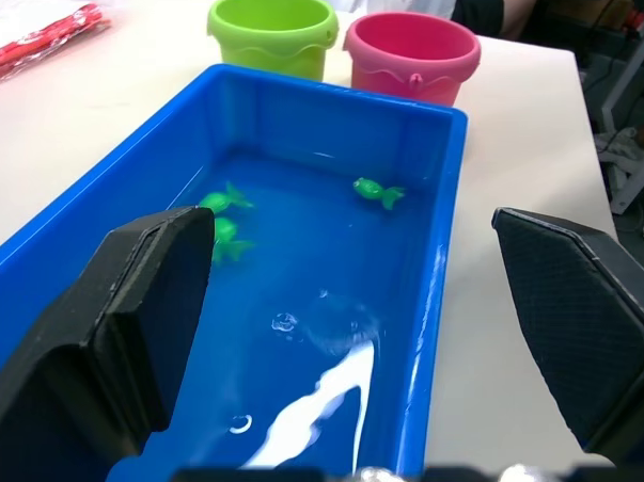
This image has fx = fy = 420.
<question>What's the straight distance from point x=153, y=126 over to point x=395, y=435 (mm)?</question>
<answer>215 mm</answer>
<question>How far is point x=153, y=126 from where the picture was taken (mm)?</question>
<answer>253 mm</answer>
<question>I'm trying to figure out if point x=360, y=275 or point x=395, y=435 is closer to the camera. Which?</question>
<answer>point x=395, y=435</answer>
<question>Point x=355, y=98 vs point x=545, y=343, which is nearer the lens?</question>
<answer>point x=545, y=343</answer>
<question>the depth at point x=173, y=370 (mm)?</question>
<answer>71 mm</answer>
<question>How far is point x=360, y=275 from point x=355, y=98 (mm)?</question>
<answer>131 mm</answer>
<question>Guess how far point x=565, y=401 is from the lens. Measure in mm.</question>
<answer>72 mm</answer>
